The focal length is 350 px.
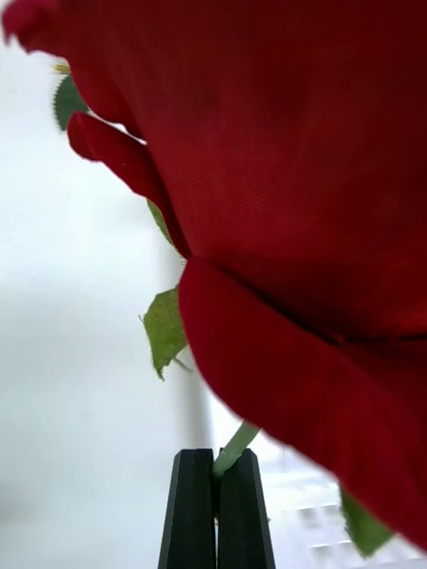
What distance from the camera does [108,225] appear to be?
0.303 m

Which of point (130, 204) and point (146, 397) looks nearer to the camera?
point (130, 204)

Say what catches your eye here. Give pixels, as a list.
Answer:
- red flower (293, 179)

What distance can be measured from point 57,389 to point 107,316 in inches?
3.38

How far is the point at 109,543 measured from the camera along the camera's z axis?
1.177 ft

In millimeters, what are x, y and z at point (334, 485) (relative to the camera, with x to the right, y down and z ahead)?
(128, 204, 353)

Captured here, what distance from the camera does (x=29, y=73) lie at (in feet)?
0.911

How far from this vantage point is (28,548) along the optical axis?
353 millimetres

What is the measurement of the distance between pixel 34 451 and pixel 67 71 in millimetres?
343

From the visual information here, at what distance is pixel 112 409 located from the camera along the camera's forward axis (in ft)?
1.093

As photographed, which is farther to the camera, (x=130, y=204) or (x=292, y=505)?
(x=292, y=505)

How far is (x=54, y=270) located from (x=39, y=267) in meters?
0.013

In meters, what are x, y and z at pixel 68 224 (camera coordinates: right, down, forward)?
(-0.121, -0.053, 0.301)

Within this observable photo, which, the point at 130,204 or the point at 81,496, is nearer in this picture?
the point at 130,204

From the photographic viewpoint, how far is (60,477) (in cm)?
34.2

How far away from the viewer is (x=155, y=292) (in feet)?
1.038

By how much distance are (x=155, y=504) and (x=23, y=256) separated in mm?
276

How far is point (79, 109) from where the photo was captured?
280 millimetres
